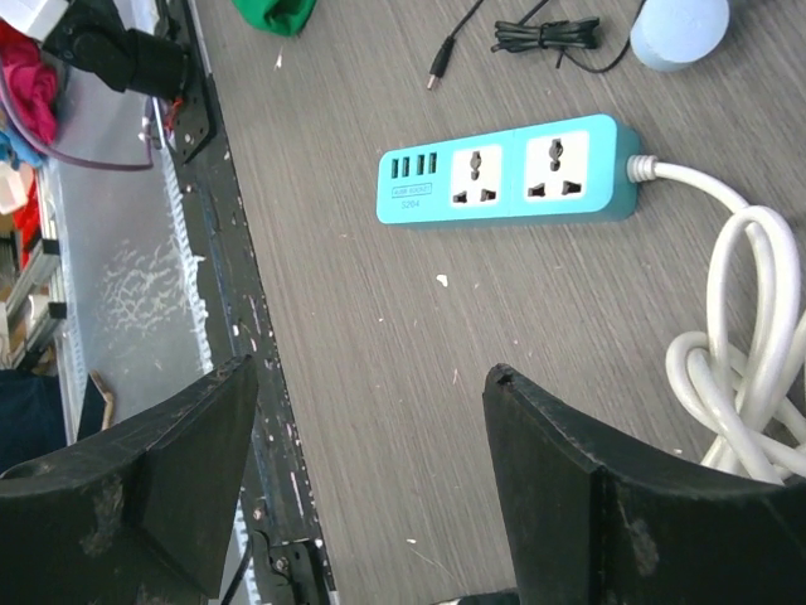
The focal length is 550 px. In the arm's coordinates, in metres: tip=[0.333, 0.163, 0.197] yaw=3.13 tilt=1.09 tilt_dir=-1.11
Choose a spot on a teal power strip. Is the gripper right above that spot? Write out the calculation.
Teal power strip: pixel (535, 173)
Spot straight below the gripper: (604, 354)
Gap right in the picture ≈ -0.024 m
Gap up in the picture ≈ 0.097 m
Picture right, in the arm's axes = (cos(yaw), sin(yaw)) = (cos(3.13), sin(3.13)) = (-1.000, 0.012)
Picture up, in the arm's axes = (-sin(yaw), cos(yaw)) = (-0.012, -1.000)
Move = gap right · picture right + gap up · picture up = -0.024 · (-1.000, 0.012) + 0.097 · (-0.012, -1.000) = (0.023, -0.097) m
Goal = tip + move = (0.333, 0.163) + (0.023, -0.097) = (0.356, 0.066) m
Distance to move = √(0.023² + (-0.097)²) = 0.100 m
Lined up (within 0.02 m)? 0.100 ≥ 0.02, so no
